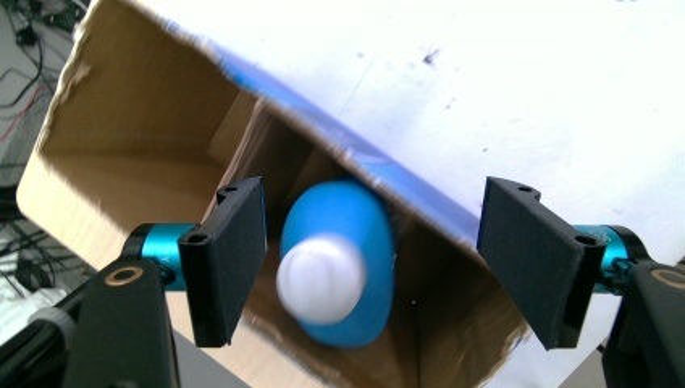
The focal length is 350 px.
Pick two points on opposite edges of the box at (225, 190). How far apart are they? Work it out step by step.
Actual span ~ 25.9 cm
Edges: (54, 103), (517, 339)
Apparent span = sqrt((517 - 54)**2 + (339 - 103)**2) = 520 px
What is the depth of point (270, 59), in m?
0.32
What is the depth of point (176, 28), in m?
0.18
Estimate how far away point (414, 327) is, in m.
0.28
